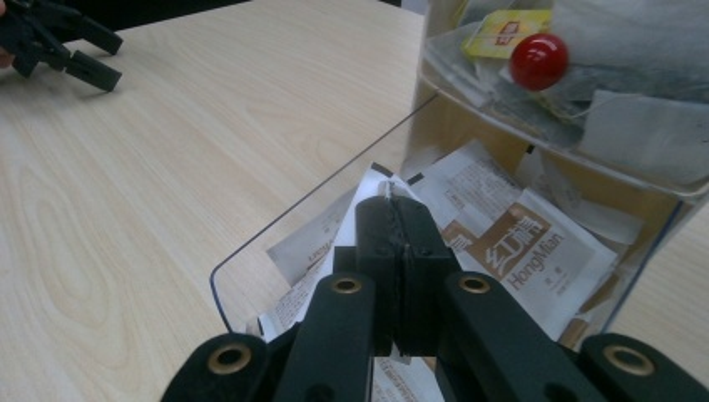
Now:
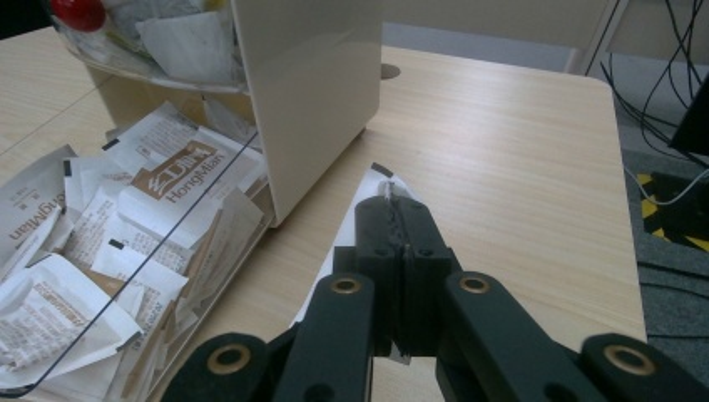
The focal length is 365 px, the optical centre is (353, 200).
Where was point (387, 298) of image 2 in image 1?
on the gripper
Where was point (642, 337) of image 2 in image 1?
out of view
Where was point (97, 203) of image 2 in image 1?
hidden
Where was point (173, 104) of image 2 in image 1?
[484, 146]
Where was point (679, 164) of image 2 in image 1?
out of view
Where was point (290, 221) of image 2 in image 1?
hidden
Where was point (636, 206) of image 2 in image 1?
out of view
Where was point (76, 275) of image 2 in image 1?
hidden
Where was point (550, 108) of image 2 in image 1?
out of view
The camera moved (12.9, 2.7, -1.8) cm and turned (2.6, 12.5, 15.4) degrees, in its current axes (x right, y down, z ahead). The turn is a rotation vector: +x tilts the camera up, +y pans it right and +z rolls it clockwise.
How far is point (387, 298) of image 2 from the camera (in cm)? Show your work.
Match in image 1: it moves with the camera, so can't triangulate
Depth: about 7.9 cm
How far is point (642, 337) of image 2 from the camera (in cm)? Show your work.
Match in image 1: out of view, so can't triangulate
Depth: about 18.3 cm
